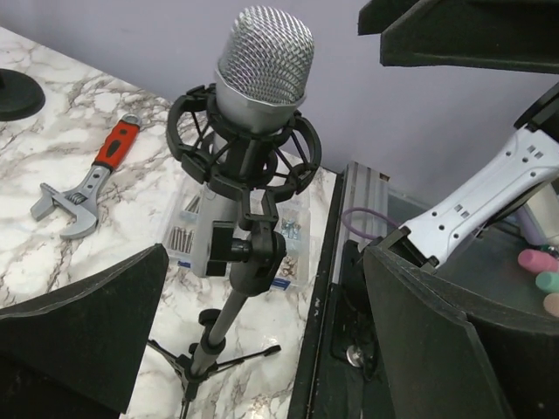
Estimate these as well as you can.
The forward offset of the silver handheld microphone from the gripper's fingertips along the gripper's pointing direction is 7.2 centimetres.
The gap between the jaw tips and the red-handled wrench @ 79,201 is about 39.7 centimetres.
